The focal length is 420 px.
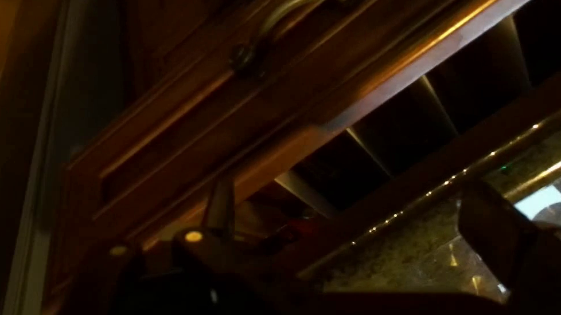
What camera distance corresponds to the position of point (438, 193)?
27.2 centimetres

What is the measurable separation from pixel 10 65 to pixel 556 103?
58.1 centimetres

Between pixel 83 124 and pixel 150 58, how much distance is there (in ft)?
0.538

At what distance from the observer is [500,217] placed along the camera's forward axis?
13.5 cm

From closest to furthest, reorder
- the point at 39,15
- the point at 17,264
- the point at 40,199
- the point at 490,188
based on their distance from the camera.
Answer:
the point at 490,188, the point at 17,264, the point at 40,199, the point at 39,15

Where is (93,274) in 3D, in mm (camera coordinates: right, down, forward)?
(-44, 27, 97)

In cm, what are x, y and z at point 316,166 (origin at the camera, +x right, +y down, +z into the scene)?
(3.1, 0.8, 36.3)

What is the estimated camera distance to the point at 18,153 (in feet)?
1.488

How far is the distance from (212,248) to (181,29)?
1.977 feet

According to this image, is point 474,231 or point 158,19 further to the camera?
point 158,19

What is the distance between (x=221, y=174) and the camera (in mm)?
272

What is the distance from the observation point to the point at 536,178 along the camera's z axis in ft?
0.841

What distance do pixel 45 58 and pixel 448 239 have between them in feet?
1.918

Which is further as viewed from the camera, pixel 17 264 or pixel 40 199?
pixel 40 199

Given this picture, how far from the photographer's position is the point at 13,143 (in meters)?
0.455

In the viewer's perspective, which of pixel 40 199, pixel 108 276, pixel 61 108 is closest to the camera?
pixel 108 276

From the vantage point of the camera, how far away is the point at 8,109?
0.478m

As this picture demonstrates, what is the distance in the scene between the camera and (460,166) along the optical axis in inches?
10.74

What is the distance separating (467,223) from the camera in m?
0.158

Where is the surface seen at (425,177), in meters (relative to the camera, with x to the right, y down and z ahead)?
(0.095, 0.013, 0.281)

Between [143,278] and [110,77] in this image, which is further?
[110,77]

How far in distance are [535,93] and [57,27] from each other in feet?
2.228

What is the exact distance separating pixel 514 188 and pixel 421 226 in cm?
5.9
